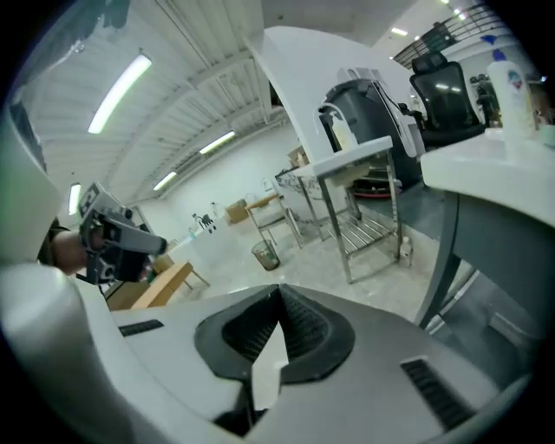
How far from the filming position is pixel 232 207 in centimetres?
475.3

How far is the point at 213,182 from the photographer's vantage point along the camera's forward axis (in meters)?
4.96

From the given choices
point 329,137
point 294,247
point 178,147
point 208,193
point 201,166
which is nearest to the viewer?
point 329,137

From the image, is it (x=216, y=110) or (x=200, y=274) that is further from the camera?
(x=216, y=110)

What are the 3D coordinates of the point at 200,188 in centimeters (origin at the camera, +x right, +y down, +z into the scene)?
(-330.7, -137.4, 500.1)

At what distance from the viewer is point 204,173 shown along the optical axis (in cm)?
481.9

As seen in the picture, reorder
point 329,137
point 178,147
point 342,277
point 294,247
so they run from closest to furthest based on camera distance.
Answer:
point 342,277 → point 329,137 → point 294,247 → point 178,147

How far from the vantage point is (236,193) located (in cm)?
514.9

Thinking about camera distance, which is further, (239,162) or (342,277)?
(239,162)

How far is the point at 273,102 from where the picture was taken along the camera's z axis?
9.505ft

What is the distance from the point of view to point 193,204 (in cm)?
517.3

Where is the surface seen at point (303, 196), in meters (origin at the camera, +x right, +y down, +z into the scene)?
(0.316, -0.306, 1.598)

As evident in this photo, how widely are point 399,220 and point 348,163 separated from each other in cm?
51.5

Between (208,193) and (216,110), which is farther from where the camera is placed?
(208,193)

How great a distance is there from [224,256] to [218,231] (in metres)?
0.83

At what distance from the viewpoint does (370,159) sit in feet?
1.75

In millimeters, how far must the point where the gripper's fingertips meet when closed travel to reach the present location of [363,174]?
796

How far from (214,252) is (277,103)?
4.18 meters

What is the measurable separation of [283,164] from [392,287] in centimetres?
501.6

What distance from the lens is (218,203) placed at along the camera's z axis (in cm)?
523.0

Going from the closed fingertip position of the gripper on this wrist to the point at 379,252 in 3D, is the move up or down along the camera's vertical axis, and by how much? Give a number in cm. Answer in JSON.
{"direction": "down", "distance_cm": 20.6}

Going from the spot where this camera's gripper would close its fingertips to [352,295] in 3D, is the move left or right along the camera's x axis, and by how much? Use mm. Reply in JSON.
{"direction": "right", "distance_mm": 488}

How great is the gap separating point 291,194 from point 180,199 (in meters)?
5.79

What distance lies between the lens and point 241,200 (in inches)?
197.51

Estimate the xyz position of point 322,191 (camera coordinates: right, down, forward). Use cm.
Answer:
(20.5, -14.0, 59.1)

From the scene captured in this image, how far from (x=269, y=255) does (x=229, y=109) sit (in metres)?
3.65

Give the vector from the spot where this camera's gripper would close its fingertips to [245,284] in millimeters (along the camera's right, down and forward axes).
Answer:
(-345, 635, 1195)
